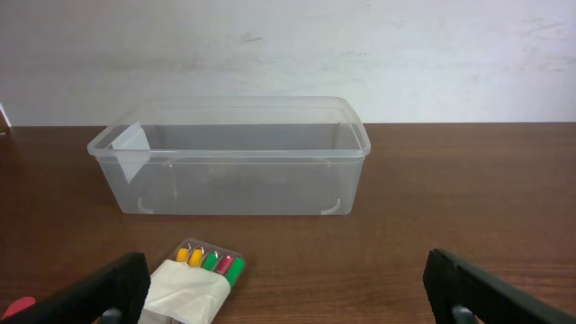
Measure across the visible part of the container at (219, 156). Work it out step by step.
True size ~ 29.4 cm
Opposite edges: (94, 156), (364, 156)
Size in pixels = 364 - 94 = 270 px
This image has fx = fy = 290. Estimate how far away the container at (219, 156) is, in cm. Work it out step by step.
Distance from the camera = focal length * true size / size in pixels = 290 * 29.4 / 270 = 31.6 cm
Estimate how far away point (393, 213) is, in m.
0.378
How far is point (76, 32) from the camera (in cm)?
53.5
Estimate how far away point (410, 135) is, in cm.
58.4
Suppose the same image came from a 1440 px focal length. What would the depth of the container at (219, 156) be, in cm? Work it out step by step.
Distance from the camera = focal length * true size / size in pixels = 1440 * 29.4 / 270 = 156.8 cm
